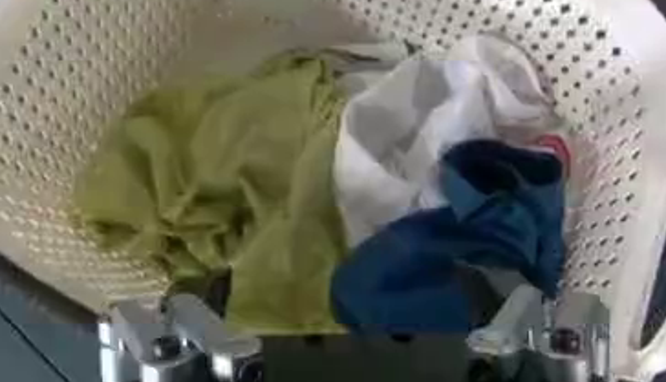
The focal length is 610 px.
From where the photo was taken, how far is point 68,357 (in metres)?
0.55

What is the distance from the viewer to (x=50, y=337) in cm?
54.9

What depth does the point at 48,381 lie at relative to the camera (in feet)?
1.78

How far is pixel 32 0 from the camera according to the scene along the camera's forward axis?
1.237 feet
